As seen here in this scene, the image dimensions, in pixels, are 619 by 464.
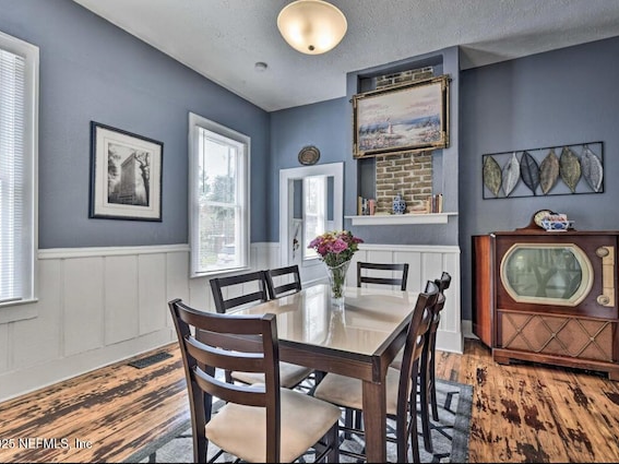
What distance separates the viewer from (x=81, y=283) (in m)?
2.78

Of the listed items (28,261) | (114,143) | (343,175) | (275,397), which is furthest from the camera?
(343,175)

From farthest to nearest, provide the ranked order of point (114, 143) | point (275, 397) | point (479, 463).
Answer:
point (114, 143), point (479, 463), point (275, 397)

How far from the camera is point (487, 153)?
349 cm

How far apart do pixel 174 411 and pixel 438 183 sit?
3.15 metres

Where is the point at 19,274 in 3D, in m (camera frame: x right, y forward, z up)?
(-2.09, 2.46, -0.31)

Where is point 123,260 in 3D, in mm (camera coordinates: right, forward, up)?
(-1694, 3076, -261)

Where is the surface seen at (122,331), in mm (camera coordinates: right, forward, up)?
(-1696, 3062, -908)

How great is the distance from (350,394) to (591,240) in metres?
2.40

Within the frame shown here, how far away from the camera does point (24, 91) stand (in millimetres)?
2466

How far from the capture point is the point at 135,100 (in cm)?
321

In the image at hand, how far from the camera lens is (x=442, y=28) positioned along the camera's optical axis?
2951mm

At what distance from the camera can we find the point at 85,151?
2818 mm

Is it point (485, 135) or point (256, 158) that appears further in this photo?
point (256, 158)

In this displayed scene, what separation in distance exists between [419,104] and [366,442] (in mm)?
3275

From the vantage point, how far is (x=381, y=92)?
364cm

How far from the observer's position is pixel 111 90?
9.87 ft

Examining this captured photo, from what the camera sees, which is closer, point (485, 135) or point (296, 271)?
point (296, 271)

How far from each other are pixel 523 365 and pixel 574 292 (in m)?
0.77

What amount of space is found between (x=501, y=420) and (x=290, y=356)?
61.5 inches

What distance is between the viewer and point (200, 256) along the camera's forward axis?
3.91 m

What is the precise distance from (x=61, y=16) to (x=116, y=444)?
10.2ft

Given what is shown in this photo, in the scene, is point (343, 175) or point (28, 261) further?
point (343, 175)
